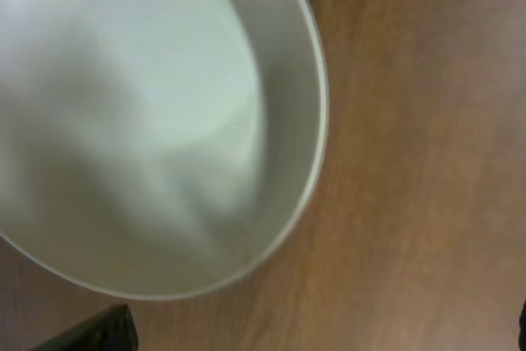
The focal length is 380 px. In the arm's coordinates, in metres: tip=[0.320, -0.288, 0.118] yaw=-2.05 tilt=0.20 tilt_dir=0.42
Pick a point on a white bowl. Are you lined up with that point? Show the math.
White bowl: at (137, 80)
Spot straight below the gripper: (355, 179)
Gap right in the picture ≈ -0.124 m
Gap up in the picture ≈ 0.052 m
Picture right, in the arm's axes = (cos(yaw), sin(yaw)) = (cos(-2.05), sin(-2.05)) = (-0.461, -0.887)
Picture up, in the arm's axes = (-sin(yaw), cos(yaw)) = (0.887, -0.461)
Move = gap right · picture right + gap up · picture up = -0.124 · (-0.461, -0.887) + 0.052 · (0.887, -0.461) = (0.103, 0.086) m
Goal = tip + move = (0.320, -0.288) + (0.103, 0.086) = (0.423, -0.202) m
Length of the move = √(0.103² + 0.086²) = 0.134 m
Lined up (within 0.02 m)? 0.134 ≥ 0.02, so no
